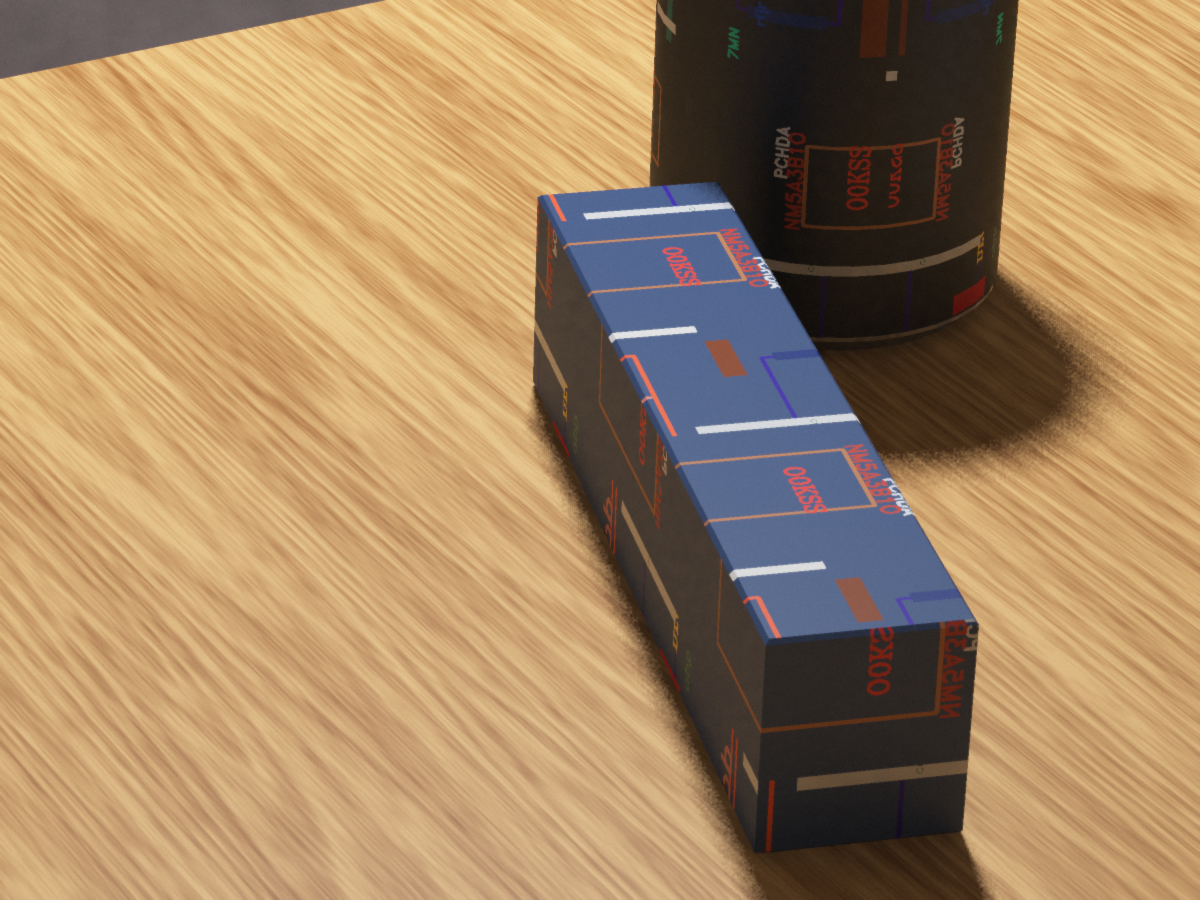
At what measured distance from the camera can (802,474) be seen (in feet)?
2.694

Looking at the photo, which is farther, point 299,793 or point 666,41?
point 666,41

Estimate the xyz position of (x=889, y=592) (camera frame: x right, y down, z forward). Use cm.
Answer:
(4.9, 2.4, 78.6)

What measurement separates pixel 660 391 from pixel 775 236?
0.337 ft

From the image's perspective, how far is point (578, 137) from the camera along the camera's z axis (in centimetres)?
104.3

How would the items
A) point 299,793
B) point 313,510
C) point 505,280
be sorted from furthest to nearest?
point 505,280 → point 313,510 → point 299,793

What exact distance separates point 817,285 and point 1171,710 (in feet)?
0.481

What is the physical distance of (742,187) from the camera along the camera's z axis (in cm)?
94.0

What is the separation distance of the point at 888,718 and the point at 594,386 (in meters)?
0.125

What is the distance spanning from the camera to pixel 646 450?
844 millimetres

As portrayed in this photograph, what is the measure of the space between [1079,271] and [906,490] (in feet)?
0.350

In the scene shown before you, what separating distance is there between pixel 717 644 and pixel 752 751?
26mm

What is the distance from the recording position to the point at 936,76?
0.927m

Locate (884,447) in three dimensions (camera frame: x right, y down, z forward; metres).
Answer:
(0.056, 0.000, 0.920)

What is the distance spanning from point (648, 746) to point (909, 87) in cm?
17.1

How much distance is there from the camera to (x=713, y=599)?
0.804 meters

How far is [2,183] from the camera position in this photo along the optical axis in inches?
39.92

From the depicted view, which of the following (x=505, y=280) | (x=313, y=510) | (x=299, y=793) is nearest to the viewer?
(x=299, y=793)

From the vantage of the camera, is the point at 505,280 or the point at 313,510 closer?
the point at 313,510

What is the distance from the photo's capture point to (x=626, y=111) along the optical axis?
1.056 meters

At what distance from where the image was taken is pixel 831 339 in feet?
3.118

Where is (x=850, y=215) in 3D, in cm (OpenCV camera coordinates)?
(5.0, -4.7, 93.7)
